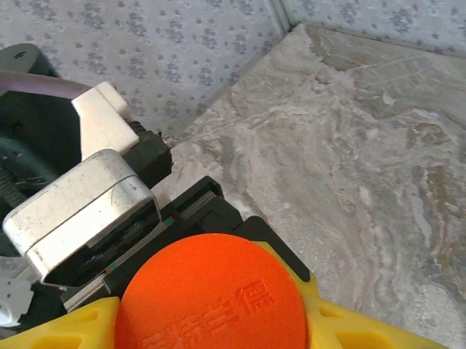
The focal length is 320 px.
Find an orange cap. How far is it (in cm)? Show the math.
Position in the image: (210, 320)
Opposite edges: (117, 312), (304, 312)
Size in pixels = 304 - 117 = 187 px
Actual size: about 4.7 cm
Distance = focal length * actual size / size in pixels = 320 * 4.7 / 187 = 8.0 cm
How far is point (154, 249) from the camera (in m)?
0.15
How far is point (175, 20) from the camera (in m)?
0.69
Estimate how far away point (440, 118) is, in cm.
44.3
